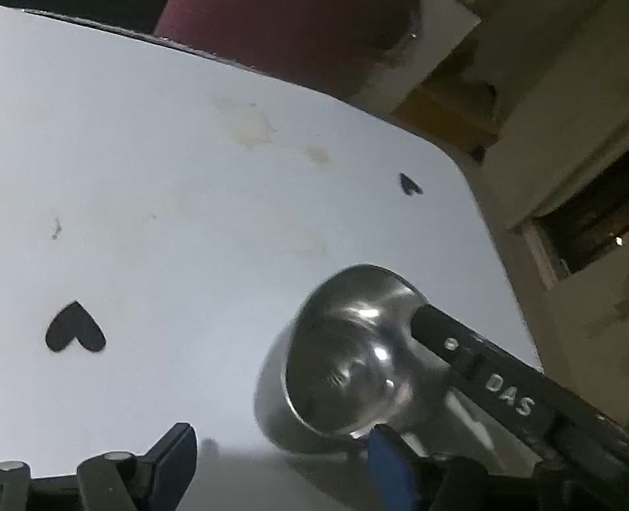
tabletop visible: Y
estimated depth of the point at (72, 234): 0.212 meters
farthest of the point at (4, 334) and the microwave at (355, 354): Not in this picture
camera depth of the point at (217, 398): 0.209 meters
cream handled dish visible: N
